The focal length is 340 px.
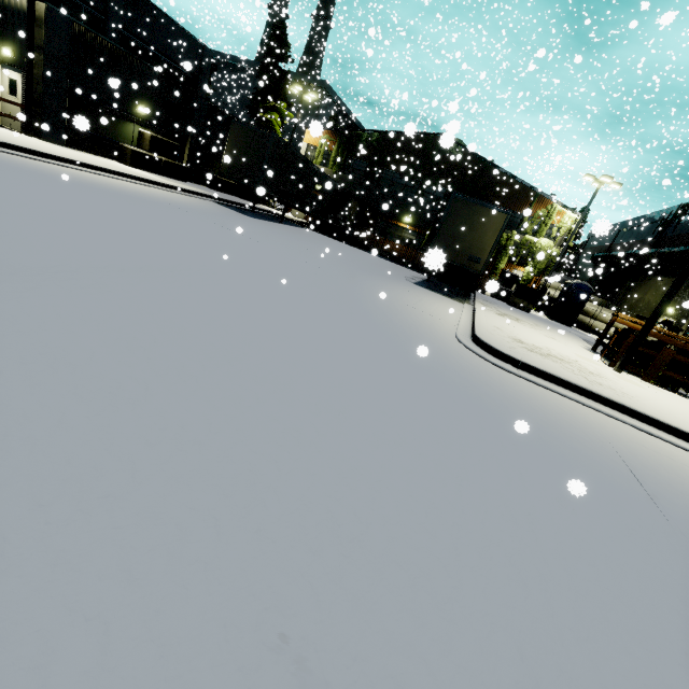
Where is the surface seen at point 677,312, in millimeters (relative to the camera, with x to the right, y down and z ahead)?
(20749, -1978, 21453)

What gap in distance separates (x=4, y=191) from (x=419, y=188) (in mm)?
28060

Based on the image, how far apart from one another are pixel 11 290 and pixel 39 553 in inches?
124

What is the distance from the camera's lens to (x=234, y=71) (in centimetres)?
4891

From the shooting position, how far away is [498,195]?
90.2ft

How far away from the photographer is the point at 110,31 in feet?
73.0

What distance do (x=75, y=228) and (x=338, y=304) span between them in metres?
5.00

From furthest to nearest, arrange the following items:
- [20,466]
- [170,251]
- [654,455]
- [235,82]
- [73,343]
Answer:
[235,82] > [170,251] > [654,455] > [73,343] > [20,466]

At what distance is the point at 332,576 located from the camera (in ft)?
6.24

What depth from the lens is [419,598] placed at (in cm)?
196

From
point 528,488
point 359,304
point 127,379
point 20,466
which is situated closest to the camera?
point 20,466

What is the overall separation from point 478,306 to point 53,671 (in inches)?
577

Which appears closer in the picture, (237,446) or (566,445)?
(237,446)

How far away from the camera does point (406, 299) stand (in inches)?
444

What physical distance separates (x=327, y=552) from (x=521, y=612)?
125 centimetres

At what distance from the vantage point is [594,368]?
32.6ft

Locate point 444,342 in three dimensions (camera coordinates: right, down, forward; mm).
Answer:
(2227, -36, 7703)

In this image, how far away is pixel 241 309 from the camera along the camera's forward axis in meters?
5.23

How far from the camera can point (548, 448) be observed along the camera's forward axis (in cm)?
442

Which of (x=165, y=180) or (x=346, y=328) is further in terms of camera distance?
(x=165, y=180)

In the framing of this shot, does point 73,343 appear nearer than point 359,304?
Yes

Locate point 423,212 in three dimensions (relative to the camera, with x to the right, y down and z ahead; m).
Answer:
(6.78, -11.30, 29.53)

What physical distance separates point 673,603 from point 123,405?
4421 mm
